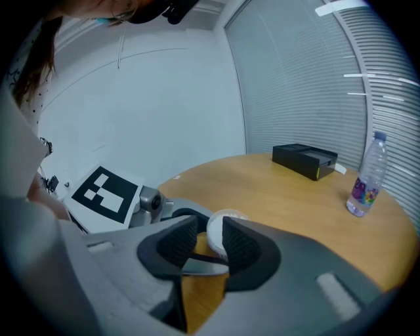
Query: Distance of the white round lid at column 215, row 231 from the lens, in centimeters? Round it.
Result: 11
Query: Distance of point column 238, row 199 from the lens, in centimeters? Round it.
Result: 26
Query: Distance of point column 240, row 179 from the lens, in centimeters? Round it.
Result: 36
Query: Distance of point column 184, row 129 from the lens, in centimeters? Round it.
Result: 108
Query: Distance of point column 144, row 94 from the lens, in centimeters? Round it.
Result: 84
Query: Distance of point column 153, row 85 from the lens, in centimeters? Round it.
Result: 84
